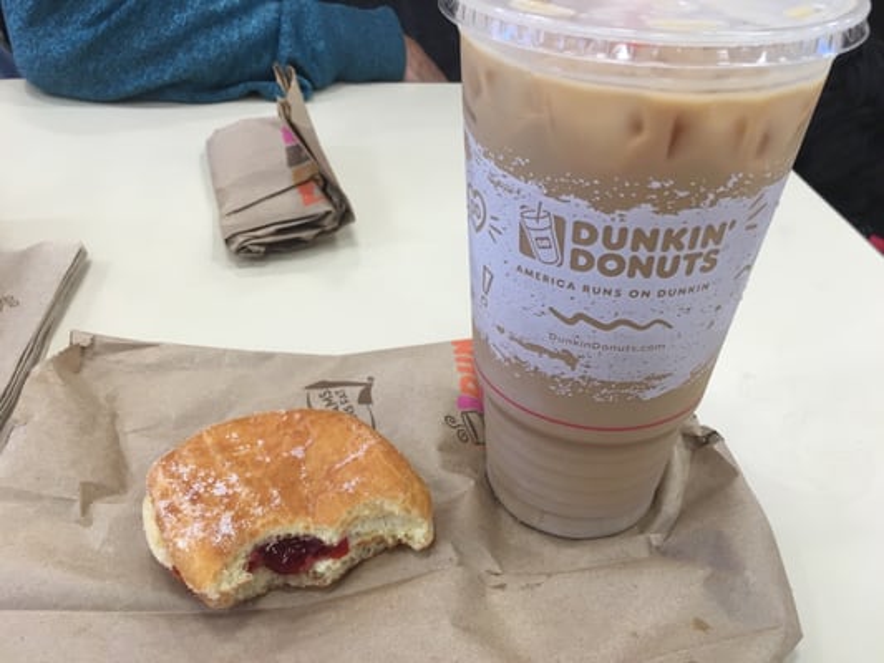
I want to know how far the crumpled paper bag at pixel <274, 179> is from the camera. A rough figure will do. -> About 32 inches.
